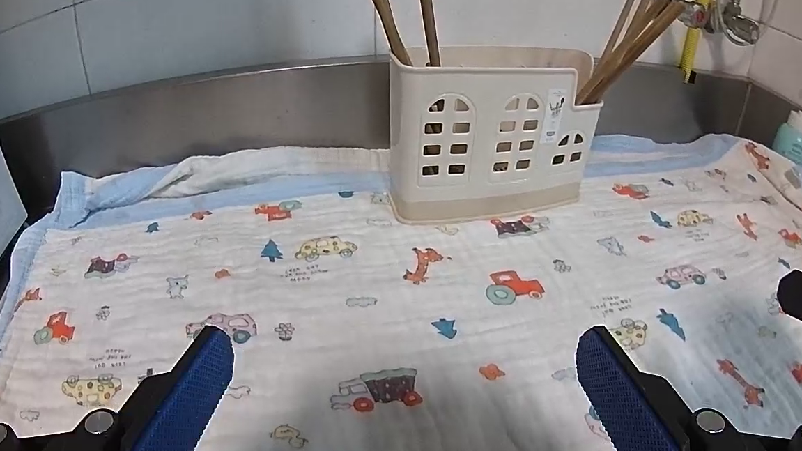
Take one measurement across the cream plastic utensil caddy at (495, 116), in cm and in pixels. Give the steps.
Actual size: about 15.7 cm
Endpoints: (495, 47), (495, 217)
Apparent size = 217 - 47 = 170 px
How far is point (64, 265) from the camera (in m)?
0.31
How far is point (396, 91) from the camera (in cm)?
32.8
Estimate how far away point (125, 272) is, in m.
0.31
